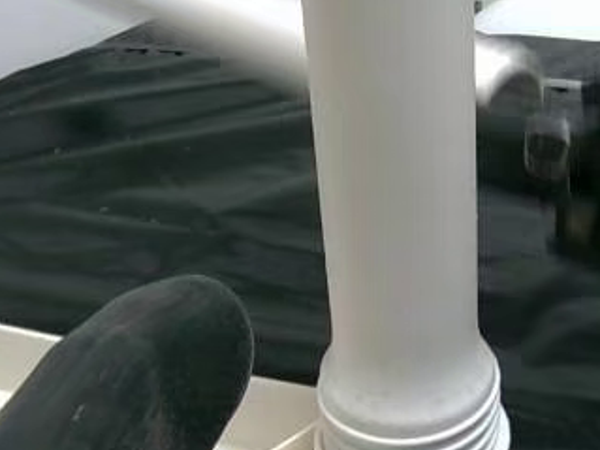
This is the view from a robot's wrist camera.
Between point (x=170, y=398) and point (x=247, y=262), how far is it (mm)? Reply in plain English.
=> Approximately 266mm.
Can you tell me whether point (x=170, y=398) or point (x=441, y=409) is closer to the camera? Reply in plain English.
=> That would be point (x=170, y=398).
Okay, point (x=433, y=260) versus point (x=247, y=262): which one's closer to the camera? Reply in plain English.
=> Point (x=433, y=260) sits closer.
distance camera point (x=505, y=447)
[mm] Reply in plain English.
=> Looks like 220mm.
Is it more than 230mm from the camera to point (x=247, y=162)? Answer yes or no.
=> Yes.
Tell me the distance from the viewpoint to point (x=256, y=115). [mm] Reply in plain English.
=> Close to 508mm.
